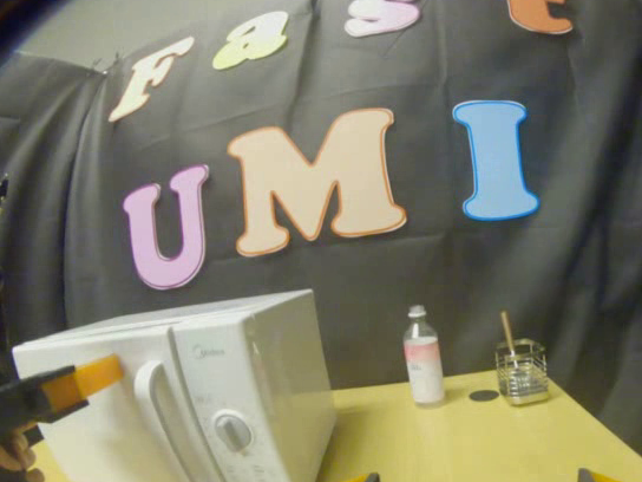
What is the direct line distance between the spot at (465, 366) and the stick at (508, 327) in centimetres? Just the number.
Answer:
15.7
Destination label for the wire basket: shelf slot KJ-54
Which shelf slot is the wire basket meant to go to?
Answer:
The wire basket should go to shelf slot KJ-54.
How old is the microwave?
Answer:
The photo can't tell its age.
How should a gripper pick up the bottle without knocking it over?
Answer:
Grip it gently around the middle of its body and lift it straight up, keeping it upright.
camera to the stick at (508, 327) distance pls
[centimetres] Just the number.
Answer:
62.1
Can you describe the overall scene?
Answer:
A white appliance with a dial and a door handle sits on a yellow tabletop, with other small items to its right. A dark cloth hangs behind, decorated with large colourful letters. An orange-tipped gripper finger reaches in from the left.
